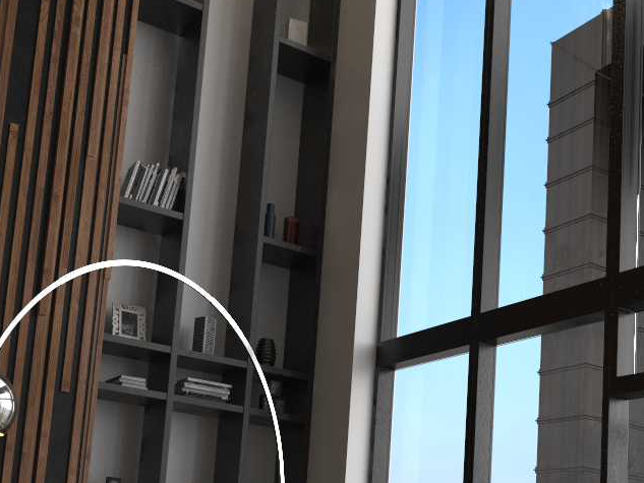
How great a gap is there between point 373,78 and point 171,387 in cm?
234

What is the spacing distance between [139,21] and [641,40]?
3.06 metres

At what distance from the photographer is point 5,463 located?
14.1 feet

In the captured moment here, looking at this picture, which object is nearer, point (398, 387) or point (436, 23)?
point (398, 387)

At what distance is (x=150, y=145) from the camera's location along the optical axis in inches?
230

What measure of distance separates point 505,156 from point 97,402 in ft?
8.79

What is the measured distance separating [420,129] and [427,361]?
1.51m

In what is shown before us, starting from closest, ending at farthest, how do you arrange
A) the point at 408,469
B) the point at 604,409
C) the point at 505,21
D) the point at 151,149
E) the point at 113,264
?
the point at 113,264, the point at 604,409, the point at 408,469, the point at 505,21, the point at 151,149

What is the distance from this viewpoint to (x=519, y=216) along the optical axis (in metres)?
4.87

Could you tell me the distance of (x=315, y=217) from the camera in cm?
604

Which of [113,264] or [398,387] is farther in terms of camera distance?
[398,387]

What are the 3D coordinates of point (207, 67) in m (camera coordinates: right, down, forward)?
(-0.77, -1.12, 6.23)

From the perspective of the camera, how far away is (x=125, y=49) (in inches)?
211

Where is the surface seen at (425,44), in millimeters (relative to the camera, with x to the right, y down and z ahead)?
(632, -1188, 6036)

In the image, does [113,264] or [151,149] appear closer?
[113,264]

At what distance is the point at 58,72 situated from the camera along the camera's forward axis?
5.08 metres

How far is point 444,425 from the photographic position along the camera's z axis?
16.0 ft

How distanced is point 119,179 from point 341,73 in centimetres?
189

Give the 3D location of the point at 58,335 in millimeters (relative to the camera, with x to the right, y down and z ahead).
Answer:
(-1385, 475, 4622)

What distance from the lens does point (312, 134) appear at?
20.9 ft

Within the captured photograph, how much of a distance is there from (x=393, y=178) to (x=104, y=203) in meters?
1.83

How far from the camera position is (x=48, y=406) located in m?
4.48

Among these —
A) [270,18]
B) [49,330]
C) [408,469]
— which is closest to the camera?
[49,330]
